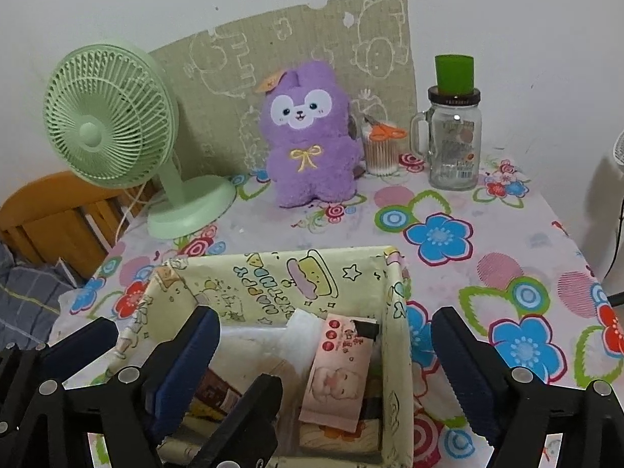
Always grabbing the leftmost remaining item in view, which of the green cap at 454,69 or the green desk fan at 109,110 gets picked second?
the green cap
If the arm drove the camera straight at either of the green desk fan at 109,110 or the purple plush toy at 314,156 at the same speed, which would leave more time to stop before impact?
the purple plush toy
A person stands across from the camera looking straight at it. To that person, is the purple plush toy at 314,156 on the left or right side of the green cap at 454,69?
right
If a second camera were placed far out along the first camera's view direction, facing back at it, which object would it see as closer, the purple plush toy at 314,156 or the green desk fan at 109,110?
the purple plush toy
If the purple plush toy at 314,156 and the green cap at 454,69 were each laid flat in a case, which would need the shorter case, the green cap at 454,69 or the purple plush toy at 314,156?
the green cap
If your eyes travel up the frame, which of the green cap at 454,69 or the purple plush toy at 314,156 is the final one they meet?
the green cap
